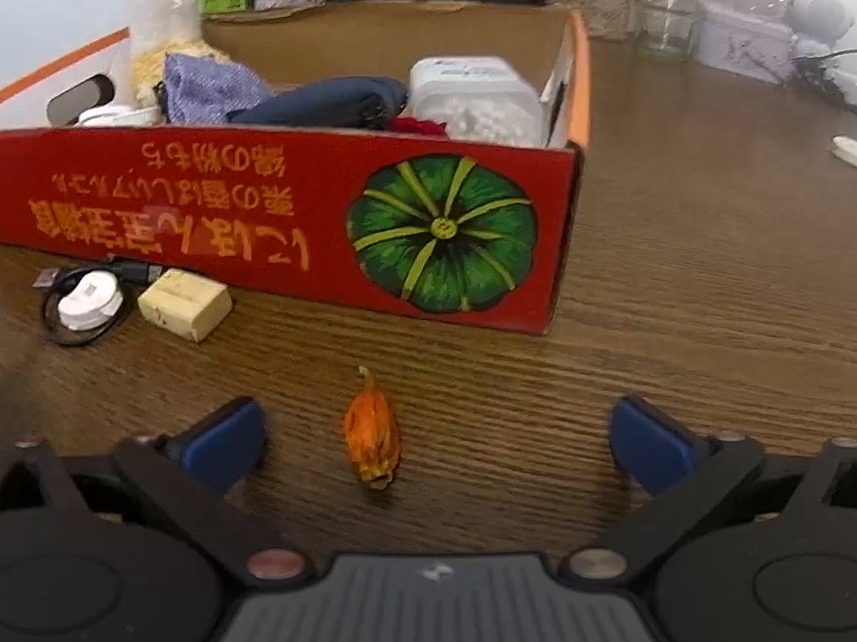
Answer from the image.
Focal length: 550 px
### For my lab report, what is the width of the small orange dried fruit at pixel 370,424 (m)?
0.015 metres.

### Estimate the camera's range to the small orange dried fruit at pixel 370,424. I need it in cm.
14.6 centimetres.

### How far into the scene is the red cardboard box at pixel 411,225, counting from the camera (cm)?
16.9 centimetres.

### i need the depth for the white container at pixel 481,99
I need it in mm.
260 millimetres.

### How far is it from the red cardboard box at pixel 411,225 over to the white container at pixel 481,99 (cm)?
11.9 centimetres.

